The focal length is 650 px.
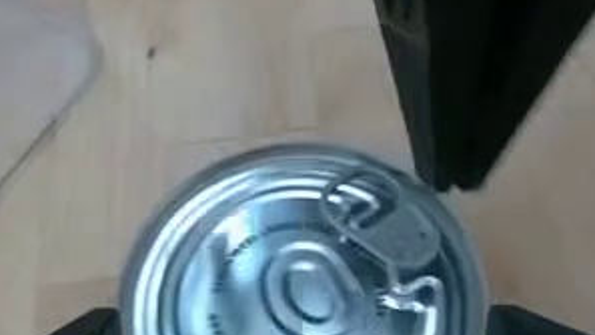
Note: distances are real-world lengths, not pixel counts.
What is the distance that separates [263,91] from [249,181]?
0.253ft

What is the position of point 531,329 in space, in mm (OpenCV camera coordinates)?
(34, 24, 96)

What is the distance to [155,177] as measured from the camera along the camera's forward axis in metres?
0.214

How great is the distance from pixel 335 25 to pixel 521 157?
84mm

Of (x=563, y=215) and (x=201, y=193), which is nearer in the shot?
(x=201, y=193)

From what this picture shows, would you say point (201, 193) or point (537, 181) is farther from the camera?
point (537, 181)

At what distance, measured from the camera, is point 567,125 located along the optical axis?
214 mm

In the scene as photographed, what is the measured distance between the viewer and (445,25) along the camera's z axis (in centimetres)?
12.0

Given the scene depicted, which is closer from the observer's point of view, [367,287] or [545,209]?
[367,287]

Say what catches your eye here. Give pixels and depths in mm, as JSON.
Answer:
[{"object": "tin can", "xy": [303, 315], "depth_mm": 143}]

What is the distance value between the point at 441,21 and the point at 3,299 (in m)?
0.153

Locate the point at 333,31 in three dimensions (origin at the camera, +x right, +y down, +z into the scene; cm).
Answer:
(1.3, -5.0, 24.6)

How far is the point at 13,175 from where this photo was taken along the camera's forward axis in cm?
21.9

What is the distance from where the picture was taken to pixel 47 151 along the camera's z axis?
225 mm

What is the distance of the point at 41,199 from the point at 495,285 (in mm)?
147

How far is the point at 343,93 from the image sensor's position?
0.752ft

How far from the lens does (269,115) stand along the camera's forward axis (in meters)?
0.226

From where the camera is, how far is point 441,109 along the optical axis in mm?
131
